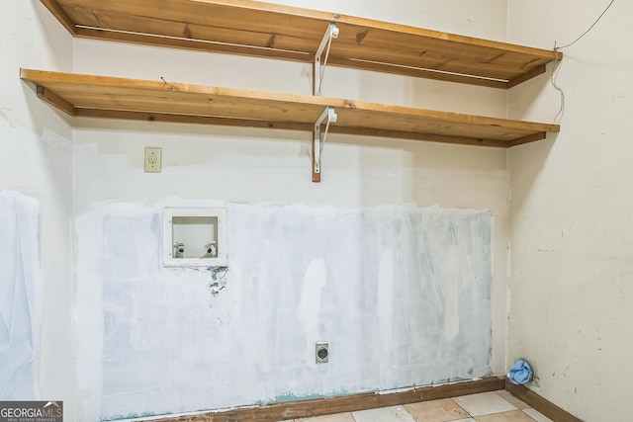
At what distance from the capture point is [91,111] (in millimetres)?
1361

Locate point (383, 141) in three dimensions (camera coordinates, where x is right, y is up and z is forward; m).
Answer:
(0.36, 0.37, 1.68)

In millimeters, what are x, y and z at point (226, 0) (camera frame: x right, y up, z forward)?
(-338, 796, 1175)

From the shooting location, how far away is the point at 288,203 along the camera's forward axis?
1.56m

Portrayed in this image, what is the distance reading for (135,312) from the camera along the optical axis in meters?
1.41

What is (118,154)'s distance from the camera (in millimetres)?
1395

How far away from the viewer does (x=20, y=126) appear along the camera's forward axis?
1021 mm

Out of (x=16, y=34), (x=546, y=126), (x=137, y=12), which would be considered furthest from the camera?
(x=546, y=126)

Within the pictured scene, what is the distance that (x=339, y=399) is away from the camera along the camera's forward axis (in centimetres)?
160

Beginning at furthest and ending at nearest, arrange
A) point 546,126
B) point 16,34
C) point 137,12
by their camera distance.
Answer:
1. point 546,126
2. point 137,12
3. point 16,34

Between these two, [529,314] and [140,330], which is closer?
[140,330]

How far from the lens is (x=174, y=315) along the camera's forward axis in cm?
145

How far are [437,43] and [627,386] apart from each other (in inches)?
65.2

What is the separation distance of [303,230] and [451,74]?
122cm

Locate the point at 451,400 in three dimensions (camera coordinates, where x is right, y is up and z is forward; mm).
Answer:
(741, -1043, 1708)

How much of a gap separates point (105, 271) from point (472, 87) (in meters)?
2.14

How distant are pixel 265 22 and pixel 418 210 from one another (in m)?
1.18

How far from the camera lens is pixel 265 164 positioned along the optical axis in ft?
5.04

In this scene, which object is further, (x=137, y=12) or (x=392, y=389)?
(x=392, y=389)

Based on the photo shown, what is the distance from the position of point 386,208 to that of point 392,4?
3.59 ft

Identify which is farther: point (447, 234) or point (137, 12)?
point (447, 234)

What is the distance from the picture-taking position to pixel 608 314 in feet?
4.36

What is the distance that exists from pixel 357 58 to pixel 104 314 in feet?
5.65
